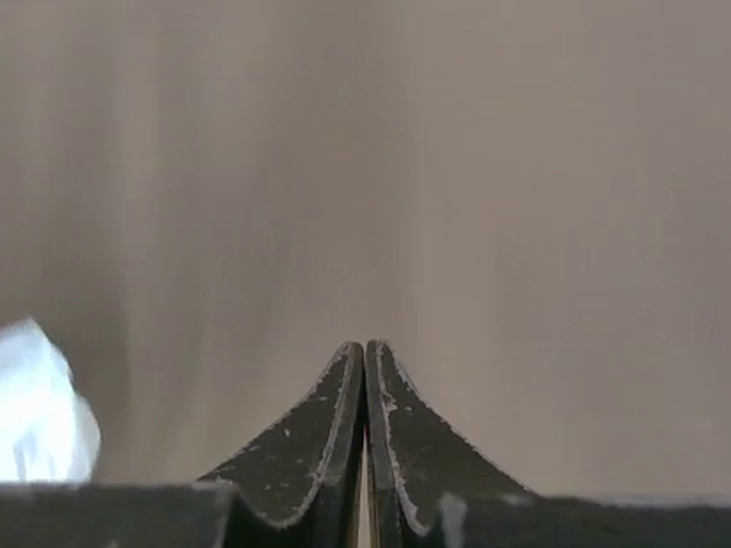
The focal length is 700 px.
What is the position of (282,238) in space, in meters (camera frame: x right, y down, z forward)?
(-0.037, -0.016, 0.312)

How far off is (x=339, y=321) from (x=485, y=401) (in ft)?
0.230

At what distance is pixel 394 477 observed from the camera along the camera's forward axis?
0.080 m

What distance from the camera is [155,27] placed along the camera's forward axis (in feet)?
1.109

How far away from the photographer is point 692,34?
28.6 centimetres

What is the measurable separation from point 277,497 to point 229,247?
0.253 meters

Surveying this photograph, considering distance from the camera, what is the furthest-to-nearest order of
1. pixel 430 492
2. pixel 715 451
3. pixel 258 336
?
pixel 258 336 → pixel 715 451 → pixel 430 492

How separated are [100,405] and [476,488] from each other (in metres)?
0.283

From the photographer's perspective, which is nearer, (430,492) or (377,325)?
(430,492)

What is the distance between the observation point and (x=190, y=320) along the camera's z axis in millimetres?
318

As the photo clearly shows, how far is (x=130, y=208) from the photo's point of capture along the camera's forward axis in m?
0.329

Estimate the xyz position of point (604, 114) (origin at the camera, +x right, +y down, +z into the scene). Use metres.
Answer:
(0.101, -0.067, 0.289)

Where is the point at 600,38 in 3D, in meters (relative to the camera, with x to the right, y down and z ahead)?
(0.101, -0.101, 0.293)

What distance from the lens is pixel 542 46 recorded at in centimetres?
29.8

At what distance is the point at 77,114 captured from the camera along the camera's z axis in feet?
1.119

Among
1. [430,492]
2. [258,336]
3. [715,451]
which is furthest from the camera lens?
[258,336]

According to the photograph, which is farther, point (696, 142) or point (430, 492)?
point (696, 142)

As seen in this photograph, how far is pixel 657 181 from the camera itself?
0.281m

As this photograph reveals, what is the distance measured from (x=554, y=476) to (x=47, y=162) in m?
0.276

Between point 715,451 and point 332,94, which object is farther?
point 332,94

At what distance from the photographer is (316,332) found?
304mm

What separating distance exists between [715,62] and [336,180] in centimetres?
16.8

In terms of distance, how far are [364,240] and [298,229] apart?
0.030 metres
